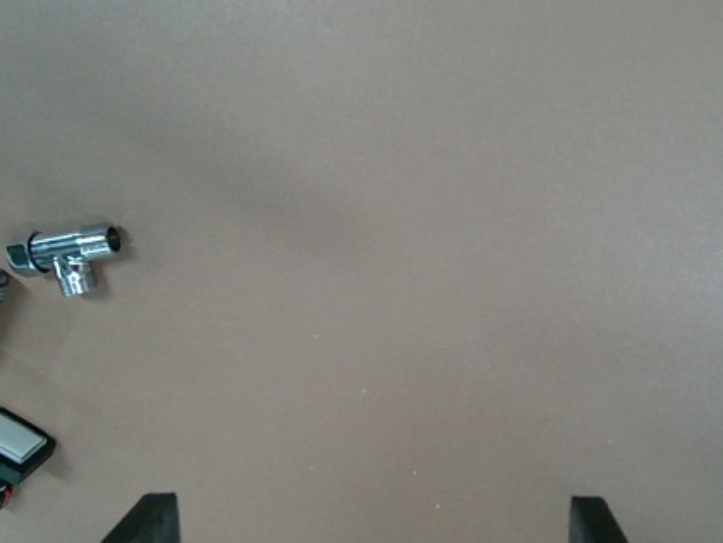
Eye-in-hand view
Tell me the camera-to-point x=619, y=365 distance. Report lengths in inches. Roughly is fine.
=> Around 14 in
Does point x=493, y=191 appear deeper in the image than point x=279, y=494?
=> No
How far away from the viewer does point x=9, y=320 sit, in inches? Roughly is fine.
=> Around 17 in
